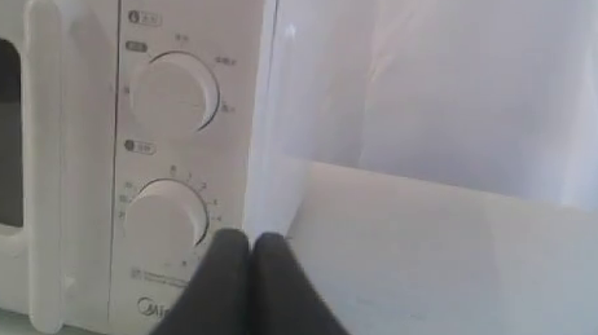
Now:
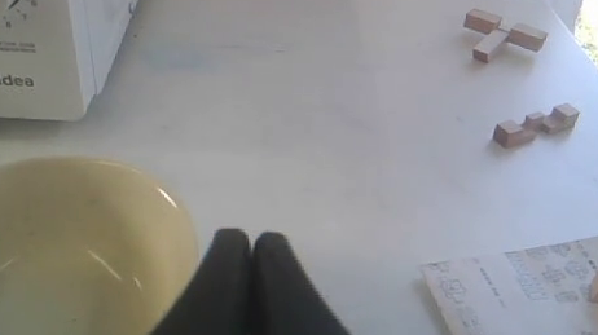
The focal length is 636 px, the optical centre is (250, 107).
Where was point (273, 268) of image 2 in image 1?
on the gripper
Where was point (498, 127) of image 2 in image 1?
out of view
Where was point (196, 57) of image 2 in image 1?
[337, 308]
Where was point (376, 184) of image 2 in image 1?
out of view
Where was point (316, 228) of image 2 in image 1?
out of view
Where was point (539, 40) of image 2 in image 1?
out of view
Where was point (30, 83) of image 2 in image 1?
hidden
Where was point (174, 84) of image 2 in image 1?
hidden
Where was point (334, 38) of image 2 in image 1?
[481, 310]
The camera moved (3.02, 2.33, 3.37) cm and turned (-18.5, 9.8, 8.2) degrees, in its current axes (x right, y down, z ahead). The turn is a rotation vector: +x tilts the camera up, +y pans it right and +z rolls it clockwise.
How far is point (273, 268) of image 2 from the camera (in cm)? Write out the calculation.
Match in image 1: it moves with the camera, so can't triangulate
Depth by eye ≈ 10.0 cm
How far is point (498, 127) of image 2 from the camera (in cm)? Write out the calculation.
Match in image 1: out of view, so can't triangulate
Depth by eye ≈ 39.2 cm
